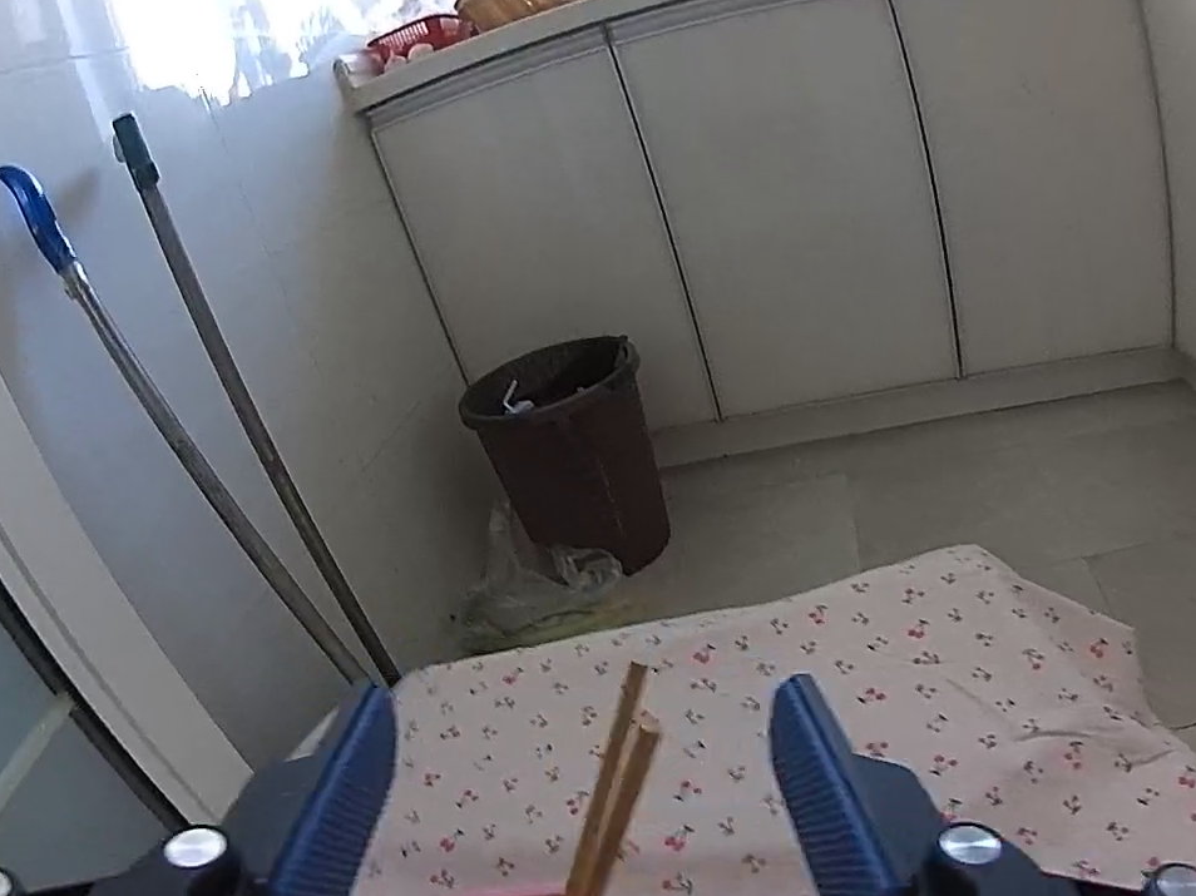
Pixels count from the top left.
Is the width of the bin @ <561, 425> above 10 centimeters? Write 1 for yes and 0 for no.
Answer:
1
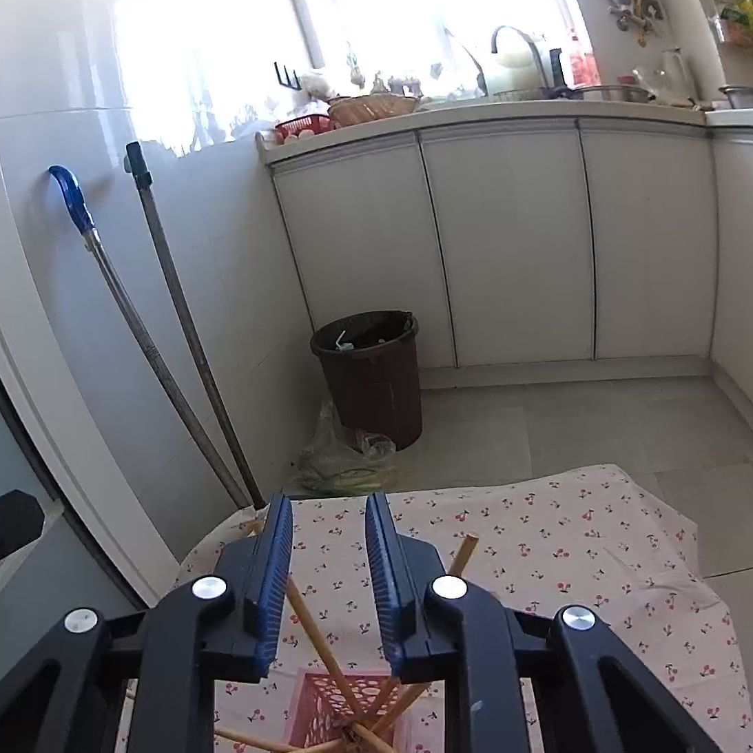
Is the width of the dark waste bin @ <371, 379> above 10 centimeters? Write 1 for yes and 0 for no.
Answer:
1
